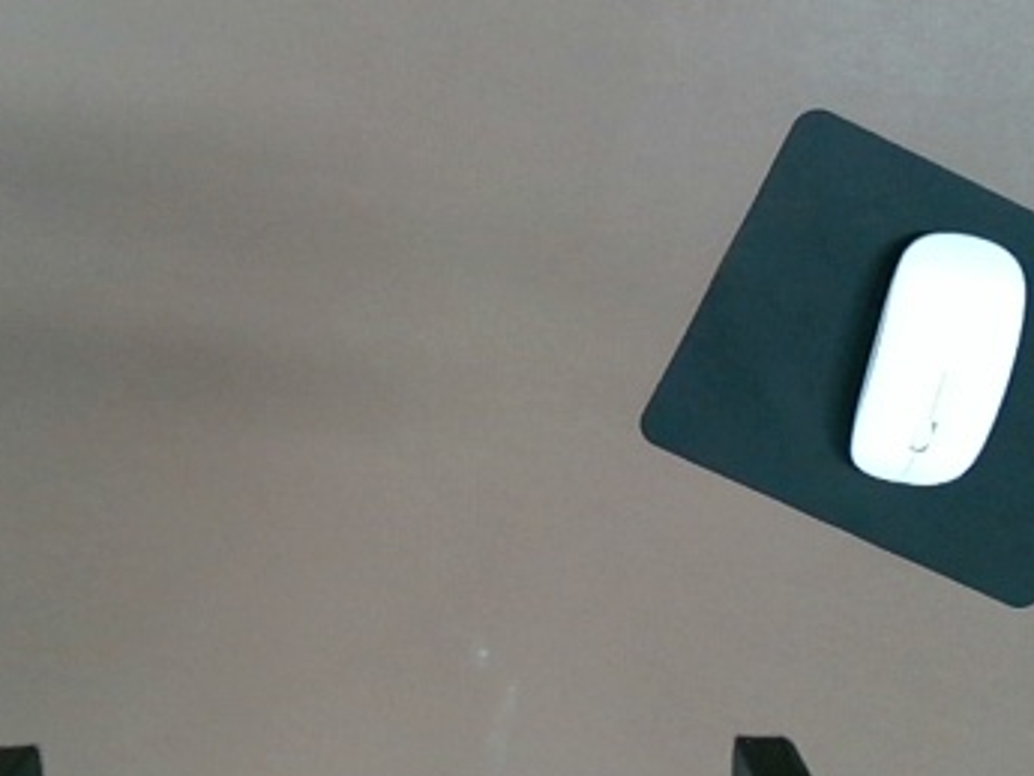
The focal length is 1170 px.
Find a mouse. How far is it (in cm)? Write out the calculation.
Position in the image: (942, 364)
Endpoints: (909, 484), (974, 237)
Span in the image = √((974 − 909)² + (484 − 237)²) = 255 px
Actual span ≈ 10.9 cm
Depth = focal length × actual span ÷ span in the image = 1170 × 10.9 ÷ 255 = 50.0 cm
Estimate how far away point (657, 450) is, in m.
0.521
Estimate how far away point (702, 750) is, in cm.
55.6
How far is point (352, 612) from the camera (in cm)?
54.4
